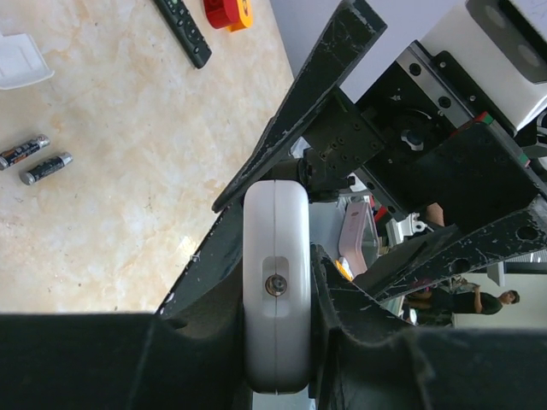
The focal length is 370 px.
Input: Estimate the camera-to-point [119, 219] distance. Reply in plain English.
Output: 0.365 m from the camera.
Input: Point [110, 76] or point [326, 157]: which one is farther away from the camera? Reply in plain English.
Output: I'd go with point [110, 76].
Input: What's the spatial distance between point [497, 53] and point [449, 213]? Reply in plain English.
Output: Straight line: 0.078 m.
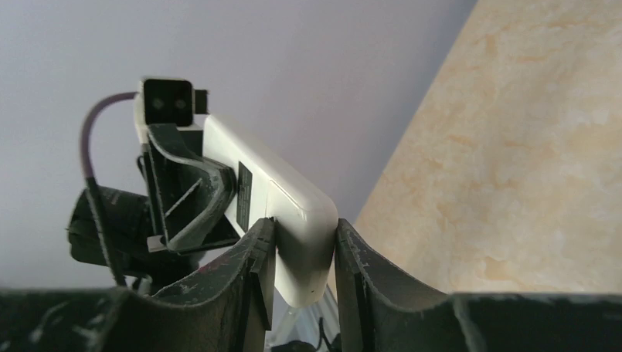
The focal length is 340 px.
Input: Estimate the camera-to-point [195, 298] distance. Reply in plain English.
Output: 0.066 m from the camera.
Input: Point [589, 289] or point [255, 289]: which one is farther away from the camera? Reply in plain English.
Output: I'd go with point [589, 289].
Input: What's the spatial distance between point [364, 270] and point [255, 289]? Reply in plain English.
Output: Straight line: 0.036 m.
